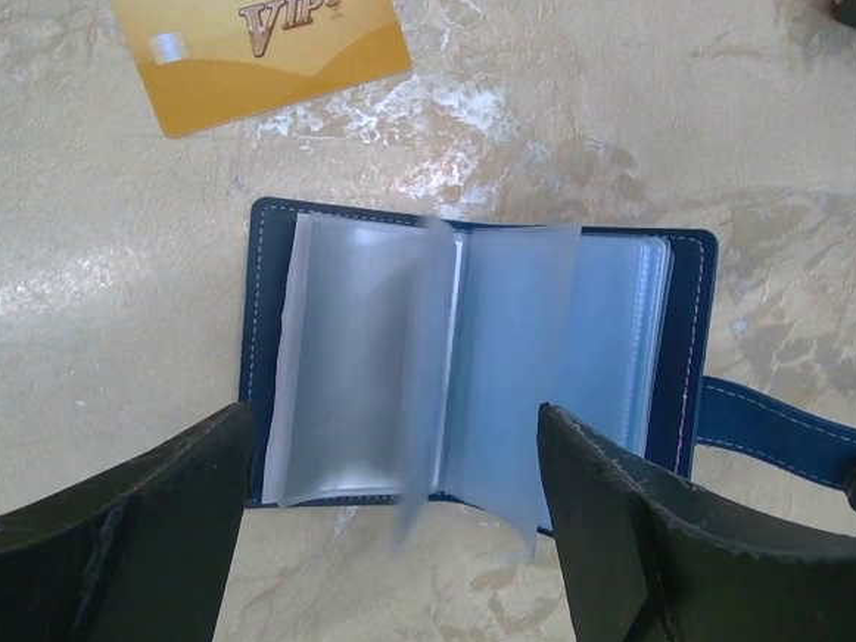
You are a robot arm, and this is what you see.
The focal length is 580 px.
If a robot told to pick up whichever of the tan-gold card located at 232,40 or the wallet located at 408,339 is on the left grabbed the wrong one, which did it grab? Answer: the wallet
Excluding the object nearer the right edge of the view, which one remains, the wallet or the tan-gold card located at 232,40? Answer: the tan-gold card
